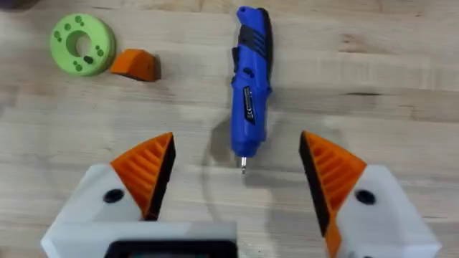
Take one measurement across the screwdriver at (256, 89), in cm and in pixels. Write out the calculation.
Actual span ≈ 5.2 cm
Edges: (232, 89), (270, 90)
Apparent span = sqrt((270 - 232)^2 + (90 - 89)^2) = 38 px
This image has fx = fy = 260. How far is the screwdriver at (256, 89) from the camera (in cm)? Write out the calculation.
Distance from the camera = focal length * actual span / apparent span = 260 * 5.2 / 38 = 35.6 cm
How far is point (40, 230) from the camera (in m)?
0.414
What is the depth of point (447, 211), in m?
0.376
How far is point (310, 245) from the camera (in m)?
0.391
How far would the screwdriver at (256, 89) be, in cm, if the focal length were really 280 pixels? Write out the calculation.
Distance from the camera = focal length * actual span / apparent span = 280 * 5.2 / 38 = 38.3 cm
